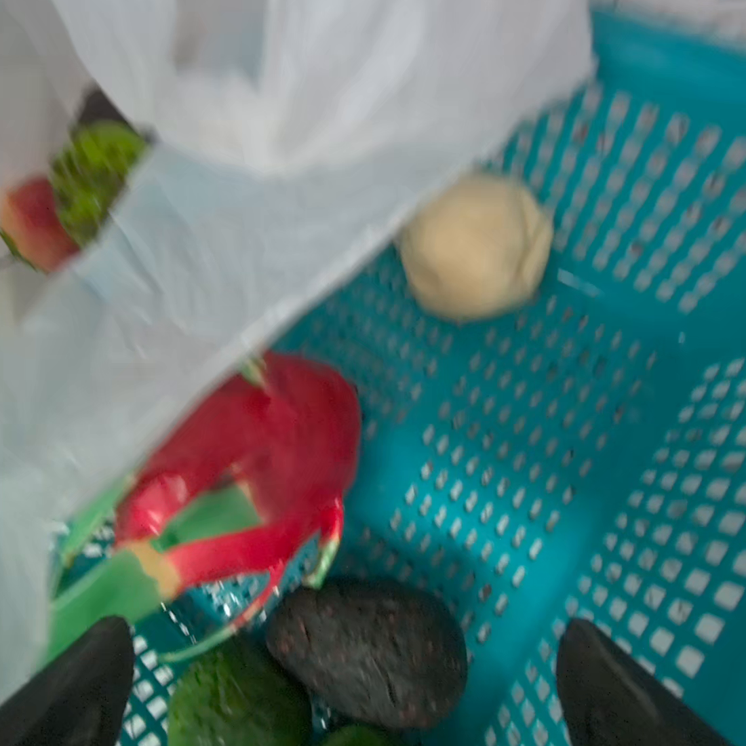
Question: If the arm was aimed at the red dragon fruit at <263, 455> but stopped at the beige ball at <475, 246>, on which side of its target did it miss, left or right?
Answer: Right.

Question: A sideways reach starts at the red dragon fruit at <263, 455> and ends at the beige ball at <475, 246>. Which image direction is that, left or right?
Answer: Right.

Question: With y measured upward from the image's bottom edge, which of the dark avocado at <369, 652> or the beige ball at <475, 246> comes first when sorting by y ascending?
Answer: The dark avocado.

